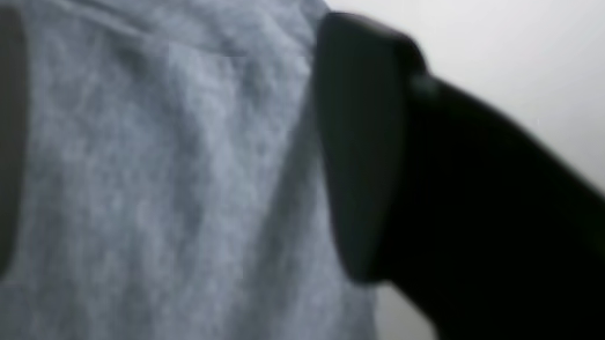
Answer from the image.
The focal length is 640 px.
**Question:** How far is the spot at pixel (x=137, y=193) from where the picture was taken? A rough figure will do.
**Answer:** 0.23 metres

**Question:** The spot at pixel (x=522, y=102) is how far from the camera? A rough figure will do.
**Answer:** 0.33 metres

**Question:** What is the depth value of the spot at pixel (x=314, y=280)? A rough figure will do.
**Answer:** 0.27 metres

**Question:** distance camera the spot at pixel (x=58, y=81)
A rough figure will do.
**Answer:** 0.22 metres

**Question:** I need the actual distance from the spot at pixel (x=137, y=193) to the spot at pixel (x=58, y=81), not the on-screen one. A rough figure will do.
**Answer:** 0.05 metres

